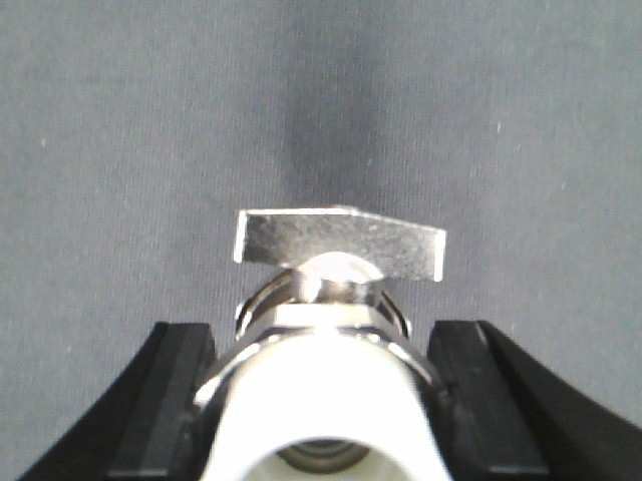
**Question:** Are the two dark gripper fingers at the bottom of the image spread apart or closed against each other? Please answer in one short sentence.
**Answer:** The two gripper fingers are spread apart.

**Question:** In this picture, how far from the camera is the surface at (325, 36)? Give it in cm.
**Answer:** About 27.1 cm

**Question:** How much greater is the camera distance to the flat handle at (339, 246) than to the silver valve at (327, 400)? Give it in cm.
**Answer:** About 2.9 cm

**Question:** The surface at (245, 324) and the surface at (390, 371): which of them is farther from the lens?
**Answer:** The surface at (245, 324)

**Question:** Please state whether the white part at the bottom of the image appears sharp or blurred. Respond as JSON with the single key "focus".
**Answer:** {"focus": "blurred"}

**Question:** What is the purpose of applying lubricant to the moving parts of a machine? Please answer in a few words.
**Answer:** To reduce friction and wear

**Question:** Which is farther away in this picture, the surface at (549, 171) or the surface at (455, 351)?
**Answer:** The surface at (549, 171)

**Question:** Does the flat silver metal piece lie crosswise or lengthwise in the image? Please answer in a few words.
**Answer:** Crosswise in the image

